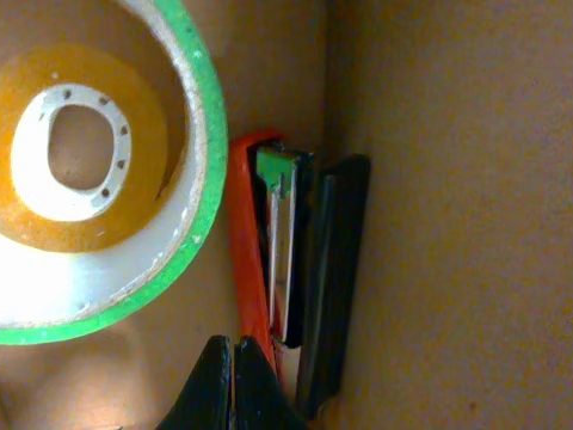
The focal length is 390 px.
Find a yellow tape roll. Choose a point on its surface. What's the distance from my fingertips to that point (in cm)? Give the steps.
Where the fingertips would meet: pixel (234, 353), depth ~ 9.5 cm
Yellow tape roll: pixel (59, 65), depth ~ 10.8 cm
Forward = object depth - fingertip depth = 10.8 - 9.5 = 1.3 cm
Right of the fingertips ~ -4.9 cm
Down from the fingertips ~ -7.6 cm
Total distance = sqrt(forward**2 + right**2 + down**2) = sqrt(1.3**2 + (-4.9)**2 + (-7.6)**2) = 9.1 cm
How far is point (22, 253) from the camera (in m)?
0.116
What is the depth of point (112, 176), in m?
0.120
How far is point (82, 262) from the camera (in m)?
0.115
